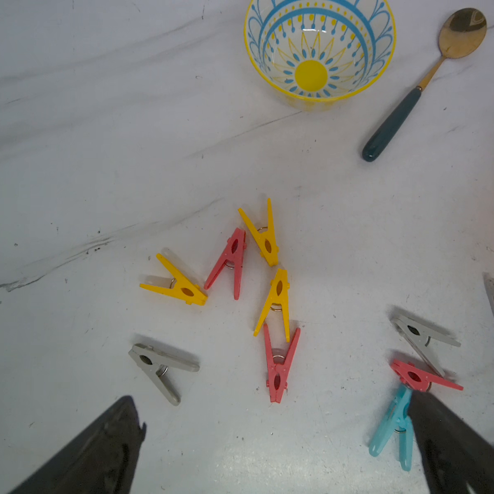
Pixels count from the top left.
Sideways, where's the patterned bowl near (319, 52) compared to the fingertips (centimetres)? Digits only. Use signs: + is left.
-5.2

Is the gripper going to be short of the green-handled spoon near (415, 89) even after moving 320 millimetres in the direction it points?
no

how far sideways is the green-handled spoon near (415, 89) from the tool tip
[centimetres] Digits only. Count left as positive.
-14.2

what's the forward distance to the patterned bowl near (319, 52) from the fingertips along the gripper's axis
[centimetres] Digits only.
25.2

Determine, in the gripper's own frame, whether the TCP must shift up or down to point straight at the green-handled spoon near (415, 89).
up

